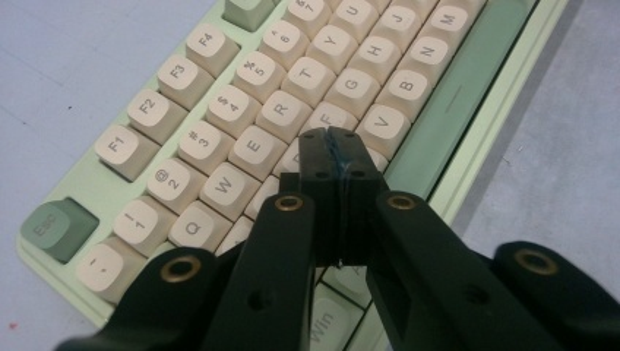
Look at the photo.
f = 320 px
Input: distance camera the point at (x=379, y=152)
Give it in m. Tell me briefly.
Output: About 0.118 m from the camera.
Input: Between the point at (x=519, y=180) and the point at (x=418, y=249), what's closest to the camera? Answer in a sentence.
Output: It looks like the point at (x=418, y=249) is nearer.
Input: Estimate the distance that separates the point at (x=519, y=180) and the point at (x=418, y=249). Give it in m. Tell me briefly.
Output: Just about 0.100 m.
